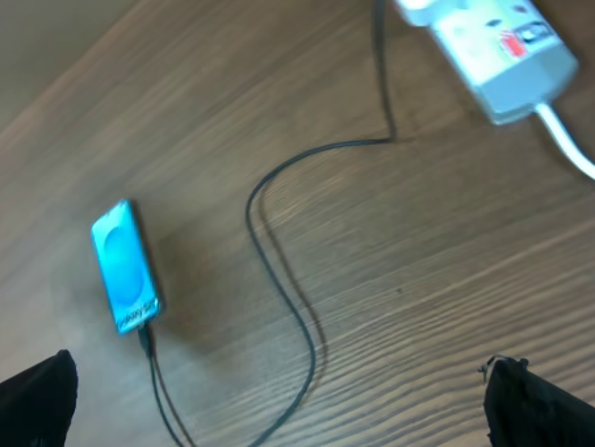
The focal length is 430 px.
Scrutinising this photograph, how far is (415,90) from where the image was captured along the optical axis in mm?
379

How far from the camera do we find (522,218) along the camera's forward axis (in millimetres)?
327

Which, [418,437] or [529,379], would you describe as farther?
[418,437]

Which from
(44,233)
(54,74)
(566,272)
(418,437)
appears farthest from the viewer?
(54,74)

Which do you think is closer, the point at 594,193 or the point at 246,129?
the point at 594,193

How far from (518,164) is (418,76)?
0.116 m

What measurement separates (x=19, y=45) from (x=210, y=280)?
427 millimetres

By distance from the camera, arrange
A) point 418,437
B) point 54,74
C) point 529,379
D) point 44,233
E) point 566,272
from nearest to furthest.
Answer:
point 529,379 < point 566,272 < point 418,437 < point 44,233 < point 54,74

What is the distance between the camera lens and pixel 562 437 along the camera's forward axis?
0.072 meters

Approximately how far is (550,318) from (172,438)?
14.10 inches

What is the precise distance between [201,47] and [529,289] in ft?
1.390

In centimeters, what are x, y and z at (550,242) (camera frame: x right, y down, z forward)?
(18.5, 1.4, 31.6)

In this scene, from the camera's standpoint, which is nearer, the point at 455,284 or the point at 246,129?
the point at 455,284

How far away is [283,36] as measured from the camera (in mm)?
452

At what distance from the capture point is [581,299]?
0.993ft

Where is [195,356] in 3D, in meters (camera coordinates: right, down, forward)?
(-0.104, 0.135, 0.427)

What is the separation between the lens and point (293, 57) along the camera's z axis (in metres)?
0.441

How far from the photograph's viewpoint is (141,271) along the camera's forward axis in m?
0.465

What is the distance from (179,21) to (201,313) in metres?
0.359

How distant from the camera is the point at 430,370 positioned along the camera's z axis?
1.098 ft

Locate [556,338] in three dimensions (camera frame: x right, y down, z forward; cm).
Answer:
(18.2, 8.1, 30.5)

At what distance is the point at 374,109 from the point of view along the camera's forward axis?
0.392 metres

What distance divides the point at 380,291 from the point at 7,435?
315 millimetres
